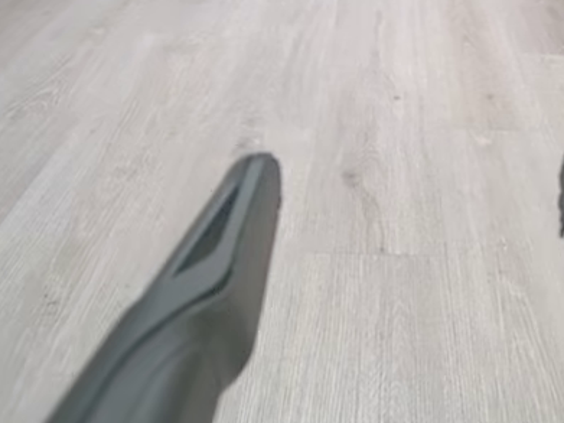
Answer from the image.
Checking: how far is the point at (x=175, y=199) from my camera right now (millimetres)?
989 mm from the camera.
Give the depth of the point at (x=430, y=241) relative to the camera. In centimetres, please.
It's about 89.3 cm away.
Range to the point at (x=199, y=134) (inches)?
Roughly 43.8 in from the viewpoint.
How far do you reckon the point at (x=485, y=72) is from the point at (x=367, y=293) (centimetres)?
Somewhere around 60.2 cm.
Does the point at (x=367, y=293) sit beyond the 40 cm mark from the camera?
Yes.
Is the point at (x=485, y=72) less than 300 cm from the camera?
Yes.
